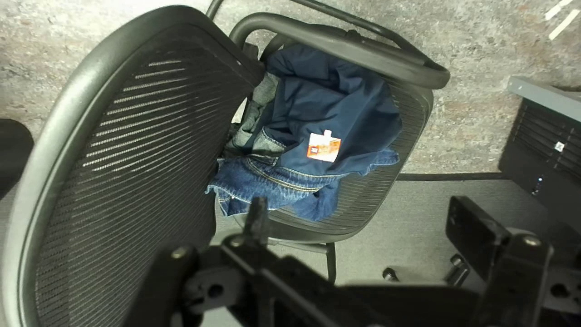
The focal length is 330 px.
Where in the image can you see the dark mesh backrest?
[136, 150]

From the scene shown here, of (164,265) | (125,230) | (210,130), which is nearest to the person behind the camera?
(164,265)

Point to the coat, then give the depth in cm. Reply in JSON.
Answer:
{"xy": [336, 113], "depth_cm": 50.8}

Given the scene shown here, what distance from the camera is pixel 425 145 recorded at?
1.389 metres

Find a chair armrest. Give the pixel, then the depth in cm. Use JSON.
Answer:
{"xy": [344, 50], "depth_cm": 50.4}

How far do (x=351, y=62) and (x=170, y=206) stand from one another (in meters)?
0.369

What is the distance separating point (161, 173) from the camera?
40.0 cm

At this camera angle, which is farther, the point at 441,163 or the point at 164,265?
the point at 441,163

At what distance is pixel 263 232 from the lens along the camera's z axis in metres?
0.133

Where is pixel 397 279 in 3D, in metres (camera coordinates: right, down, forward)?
(0.550, 0.595, 1.721)

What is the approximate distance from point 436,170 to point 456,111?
10.85 inches

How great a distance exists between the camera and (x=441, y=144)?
1.389m

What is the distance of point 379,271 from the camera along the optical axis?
1.704m

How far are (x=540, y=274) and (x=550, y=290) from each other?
0.099ft

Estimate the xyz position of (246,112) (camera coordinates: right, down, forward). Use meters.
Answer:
(-0.094, -0.109, 0.705)

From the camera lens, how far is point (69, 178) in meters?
0.262

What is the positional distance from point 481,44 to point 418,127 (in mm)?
616

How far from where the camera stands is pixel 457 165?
1.447 metres

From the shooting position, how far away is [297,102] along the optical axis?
0.548m

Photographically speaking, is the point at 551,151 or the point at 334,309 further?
the point at 551,151
